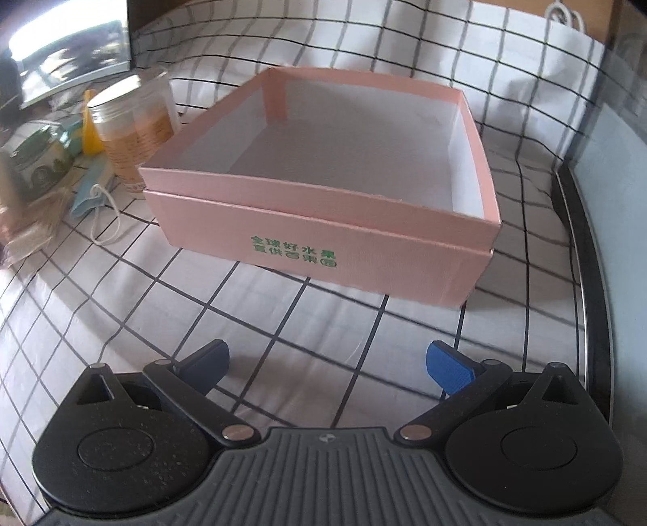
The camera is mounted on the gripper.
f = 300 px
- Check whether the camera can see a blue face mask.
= Yes.
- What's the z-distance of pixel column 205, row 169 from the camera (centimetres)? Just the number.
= 19.1
